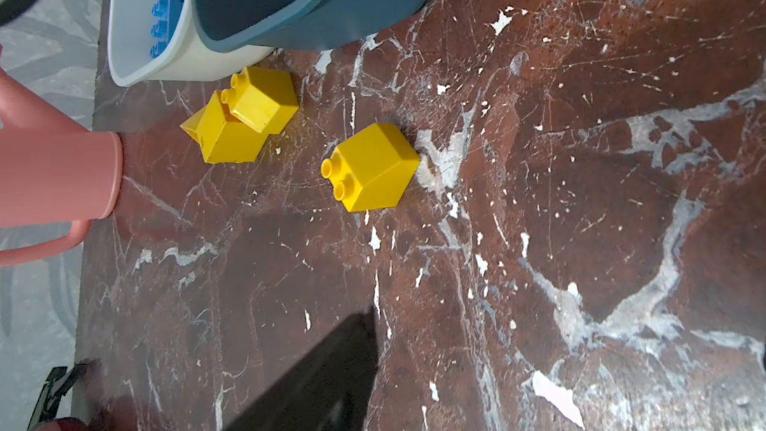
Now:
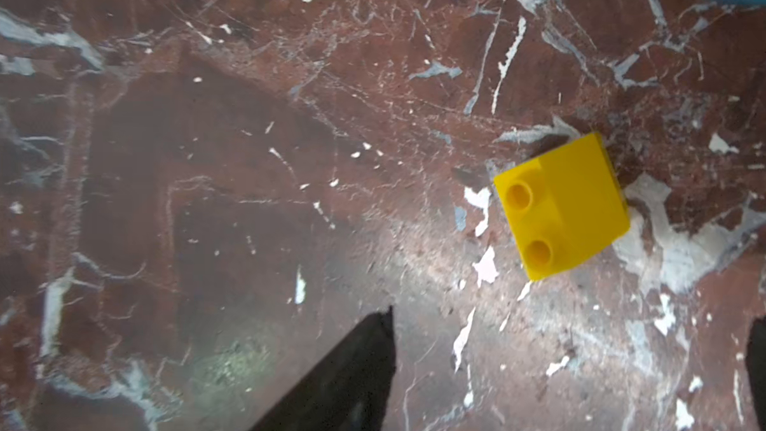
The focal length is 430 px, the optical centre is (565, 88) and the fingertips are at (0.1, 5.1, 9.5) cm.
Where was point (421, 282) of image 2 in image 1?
[352, 273]
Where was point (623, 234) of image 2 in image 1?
[418, 171]
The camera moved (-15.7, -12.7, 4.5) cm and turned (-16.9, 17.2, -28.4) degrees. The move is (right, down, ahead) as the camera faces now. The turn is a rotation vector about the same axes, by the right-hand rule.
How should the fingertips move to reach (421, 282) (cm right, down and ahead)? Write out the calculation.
Same point in image 1: (352, 273)
Lens distortion: small
Without the rotation = (352, 273) rotated by (16.9, -17.2, 28.4) degrees = (128, -12)
Shift in y = -12 - 282 = -294 px
Pixels from centre = -12 - 88 = -100 px
Depth = (focal length * move down - pixels from centre * move ahead) / shift = (430 * (-12.7) - (-100) * 4.5) / (-294) = (-5461 - (-450)) / (-294) = -5011 / (-294) = 17.0 cm
Right of the camera ~ -5.7 cm
Down from the camera ~ 7.1 cm
Offset = (right, down, depth) - fingertips = (-5.7, 7.1, 17.0) - (0.1, 5.1, 9.5) = (-5.8, 2.0, 7.5) cm
Between the fingers? no
